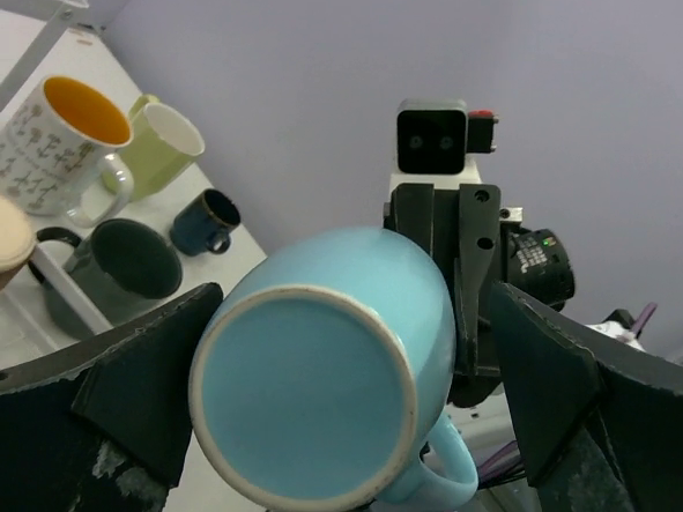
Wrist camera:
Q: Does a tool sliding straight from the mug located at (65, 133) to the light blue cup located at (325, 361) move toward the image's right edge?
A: Yes.
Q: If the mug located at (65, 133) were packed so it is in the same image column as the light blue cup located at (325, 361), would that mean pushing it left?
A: No.
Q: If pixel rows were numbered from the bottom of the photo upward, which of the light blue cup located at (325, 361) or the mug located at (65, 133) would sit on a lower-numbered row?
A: The light blue cup.
